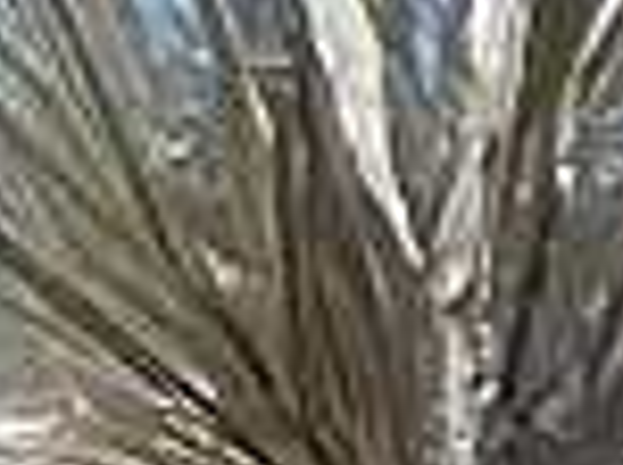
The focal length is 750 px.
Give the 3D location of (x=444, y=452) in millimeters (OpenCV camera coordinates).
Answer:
(22, 37, 128)

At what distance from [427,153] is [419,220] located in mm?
11

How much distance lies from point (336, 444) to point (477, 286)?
37 mm

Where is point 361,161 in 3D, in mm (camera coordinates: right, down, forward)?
(8, -12, 126)

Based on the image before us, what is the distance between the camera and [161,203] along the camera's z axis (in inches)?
5.20

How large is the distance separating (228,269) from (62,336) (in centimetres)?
3.3

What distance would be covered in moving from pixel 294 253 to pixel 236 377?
0.081 feet

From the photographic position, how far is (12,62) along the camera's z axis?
13.3cm

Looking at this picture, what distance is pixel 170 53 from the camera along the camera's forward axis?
0.425ft

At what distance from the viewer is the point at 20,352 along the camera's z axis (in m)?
0.132

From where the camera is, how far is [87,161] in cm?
13.3

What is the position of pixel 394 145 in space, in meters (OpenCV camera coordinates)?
(0.013, -0.014, 0.126)

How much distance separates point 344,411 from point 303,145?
0.047 metres

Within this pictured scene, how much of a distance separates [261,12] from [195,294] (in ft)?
0.165

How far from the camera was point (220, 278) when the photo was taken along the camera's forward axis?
132 mm

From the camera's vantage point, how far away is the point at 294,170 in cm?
13.1

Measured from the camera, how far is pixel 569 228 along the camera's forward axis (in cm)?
13.2

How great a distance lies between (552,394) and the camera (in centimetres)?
13.6
